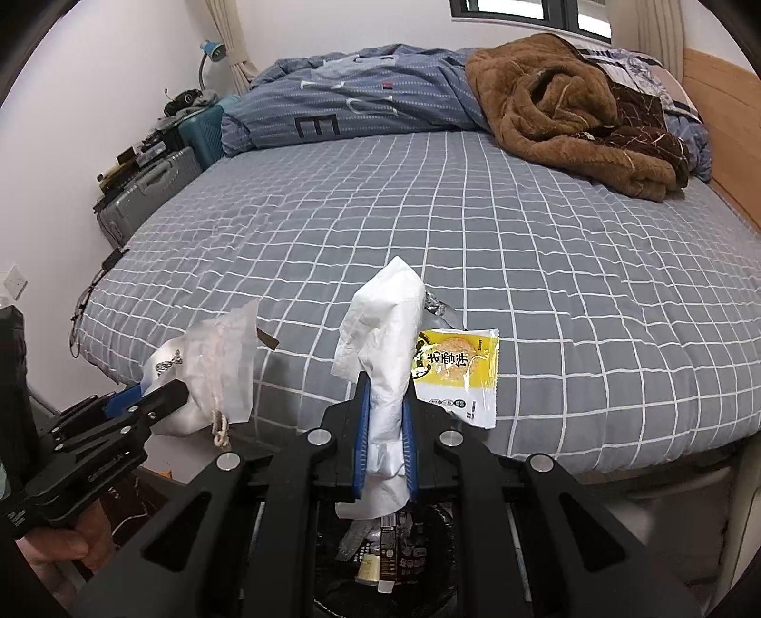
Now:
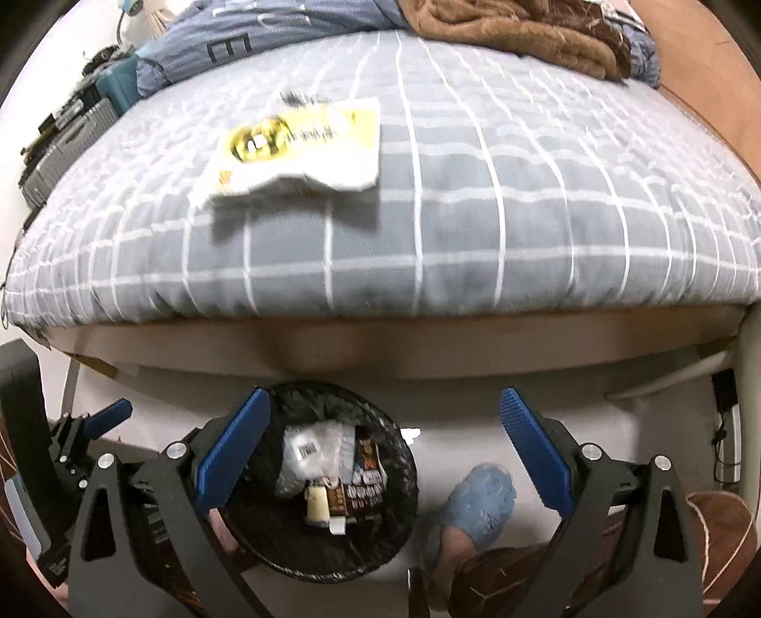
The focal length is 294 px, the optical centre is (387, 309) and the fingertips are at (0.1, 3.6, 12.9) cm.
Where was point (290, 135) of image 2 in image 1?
[432, 355]
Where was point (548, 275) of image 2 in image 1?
[582, 463]
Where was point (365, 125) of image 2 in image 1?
[488, 357]
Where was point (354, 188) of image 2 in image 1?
[482, 427]
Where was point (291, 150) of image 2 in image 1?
[434, 371]
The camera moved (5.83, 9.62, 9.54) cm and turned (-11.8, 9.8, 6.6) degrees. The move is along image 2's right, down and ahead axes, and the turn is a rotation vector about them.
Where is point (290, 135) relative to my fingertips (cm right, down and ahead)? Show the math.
Match in image 1: (432, 355)
Lens distortion: too large to triangulate
Depth by eye: about 15.4 cm
Right of the camera: about -6.1 cm
Down from the camera: about -11.0 cm
Offset = (right, down, depth) - fingertips = (-6.1, -11.0, 15.4) - (0.1, 3.6, 12.9) = (-6.2, -14.6, 2.5) cm
Between the fingers? no
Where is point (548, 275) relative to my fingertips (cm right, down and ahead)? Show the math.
Match in image 1: (582, 463)
Lens distortion: too large to triangulate
Depth by eye: about 15.4 cm
Right of the camera: about 9.5 cm
Down from the camera: about -2.0 cm
Offset = (right, down, depth) - fingertips = (9.5, -2.0, 15.4) - (0.1, 3.6, 12.9) = (9.4, -5.6, 2.5) cm
Between the fingers? no
